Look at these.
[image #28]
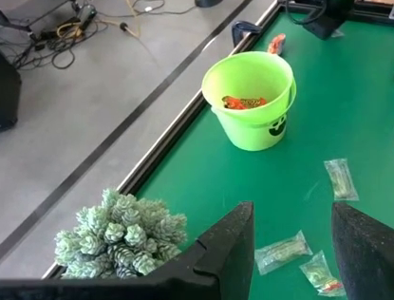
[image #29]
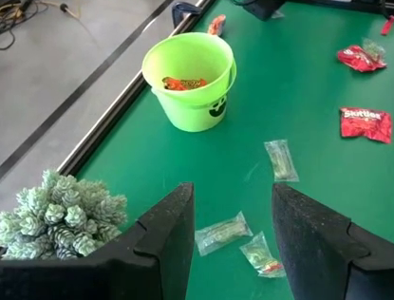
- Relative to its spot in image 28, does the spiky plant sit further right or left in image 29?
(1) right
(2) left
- 2
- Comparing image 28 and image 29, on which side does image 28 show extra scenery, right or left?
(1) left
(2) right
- 1
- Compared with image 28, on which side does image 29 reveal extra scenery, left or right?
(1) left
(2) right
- 2
